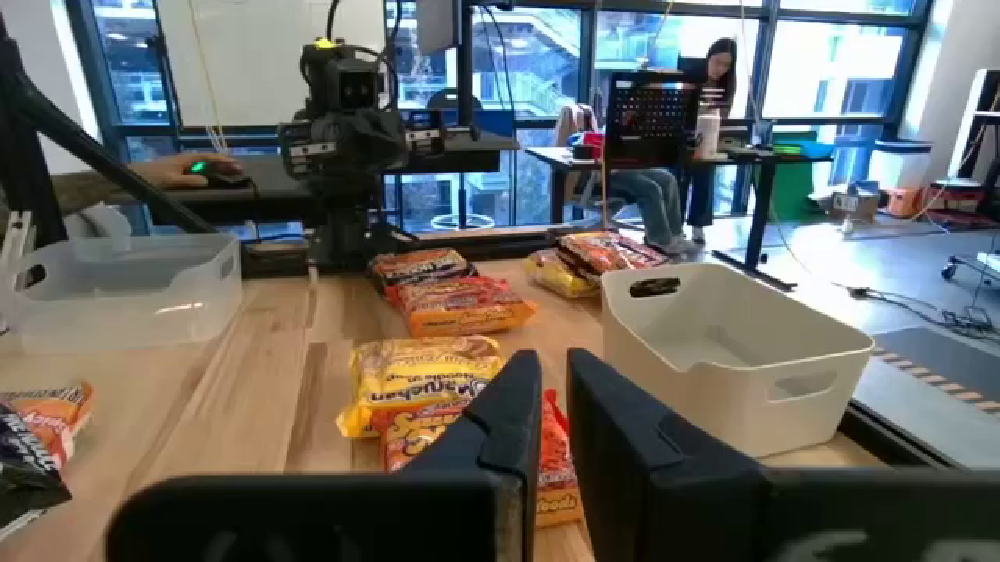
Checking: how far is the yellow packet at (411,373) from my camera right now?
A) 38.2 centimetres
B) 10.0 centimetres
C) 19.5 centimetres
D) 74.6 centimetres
A
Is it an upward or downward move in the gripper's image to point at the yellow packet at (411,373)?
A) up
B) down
B
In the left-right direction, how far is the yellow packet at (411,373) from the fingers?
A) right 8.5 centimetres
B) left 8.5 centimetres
B
